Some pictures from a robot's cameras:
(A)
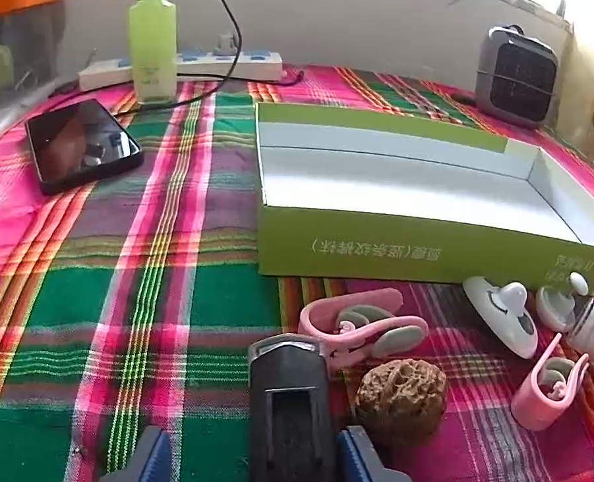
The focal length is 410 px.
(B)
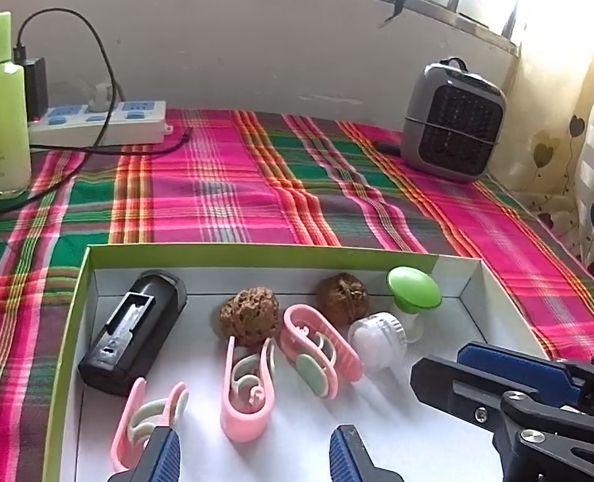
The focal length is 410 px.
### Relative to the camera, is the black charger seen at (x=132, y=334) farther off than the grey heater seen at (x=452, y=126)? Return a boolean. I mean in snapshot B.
false

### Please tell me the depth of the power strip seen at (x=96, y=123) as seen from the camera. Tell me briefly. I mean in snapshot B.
Around 14.0 inches.

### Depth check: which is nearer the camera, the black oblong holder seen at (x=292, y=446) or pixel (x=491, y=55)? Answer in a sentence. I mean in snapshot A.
The black oblong holder seen at (x=292, y=446) is closer to the camera.

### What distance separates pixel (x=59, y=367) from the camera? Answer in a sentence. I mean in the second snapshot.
The camera is 4.9 inches from pixel (x=59, y=367).

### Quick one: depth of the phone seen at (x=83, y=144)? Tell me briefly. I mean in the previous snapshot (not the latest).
Around 10.7 inches.

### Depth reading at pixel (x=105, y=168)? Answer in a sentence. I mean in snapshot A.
The camera is 9.8 inches from pixel (x=105, y=168).

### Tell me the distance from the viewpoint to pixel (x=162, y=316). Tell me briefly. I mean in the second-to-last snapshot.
About 6.2 inches from the camera.

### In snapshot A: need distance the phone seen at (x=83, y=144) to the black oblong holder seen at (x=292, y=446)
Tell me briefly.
Just about 10.6 inches.

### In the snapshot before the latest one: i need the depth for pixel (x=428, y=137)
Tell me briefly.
Looks like 11.7 inches.

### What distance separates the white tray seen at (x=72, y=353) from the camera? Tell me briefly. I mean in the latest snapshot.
About 5.7 inches.

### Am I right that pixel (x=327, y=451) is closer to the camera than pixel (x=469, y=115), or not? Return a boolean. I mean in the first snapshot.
true

